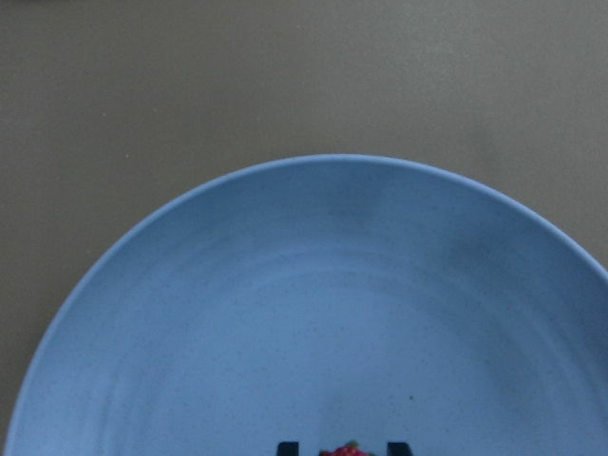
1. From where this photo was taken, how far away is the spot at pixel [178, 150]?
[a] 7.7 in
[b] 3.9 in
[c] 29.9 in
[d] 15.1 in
[a] 7.7 in
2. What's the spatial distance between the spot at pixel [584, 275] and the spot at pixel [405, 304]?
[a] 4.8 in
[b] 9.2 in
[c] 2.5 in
[c] 2.5 in
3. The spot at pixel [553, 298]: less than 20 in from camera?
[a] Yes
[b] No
[a] Yes
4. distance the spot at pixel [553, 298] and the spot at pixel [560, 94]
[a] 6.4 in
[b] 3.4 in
[b] 3.4 in
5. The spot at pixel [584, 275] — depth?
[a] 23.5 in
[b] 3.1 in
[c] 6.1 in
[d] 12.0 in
[c] 6.1 in
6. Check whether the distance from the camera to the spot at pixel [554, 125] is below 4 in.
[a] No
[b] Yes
[a] No
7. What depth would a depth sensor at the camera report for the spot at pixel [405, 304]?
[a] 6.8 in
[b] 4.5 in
[a] 6.8 in
